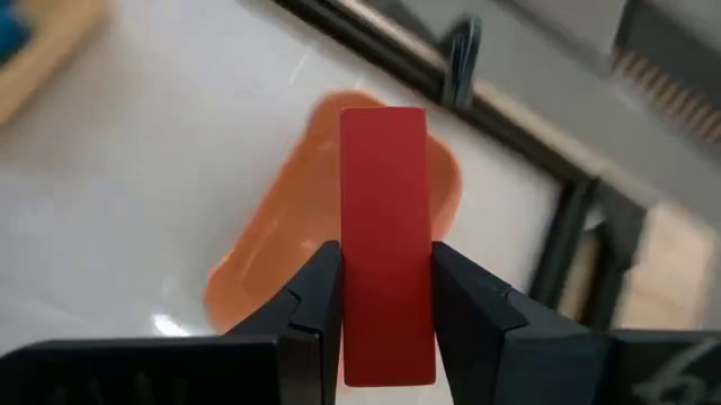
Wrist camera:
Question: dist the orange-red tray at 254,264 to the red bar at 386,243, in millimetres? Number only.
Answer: 170

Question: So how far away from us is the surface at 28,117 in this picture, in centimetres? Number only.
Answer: 22.4

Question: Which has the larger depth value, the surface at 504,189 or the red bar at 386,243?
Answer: surface at 504,189

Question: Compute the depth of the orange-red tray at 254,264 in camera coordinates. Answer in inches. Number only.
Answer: 9.5

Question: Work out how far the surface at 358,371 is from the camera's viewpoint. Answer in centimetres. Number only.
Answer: 8.8

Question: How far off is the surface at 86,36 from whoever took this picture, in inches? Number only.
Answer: 9.4

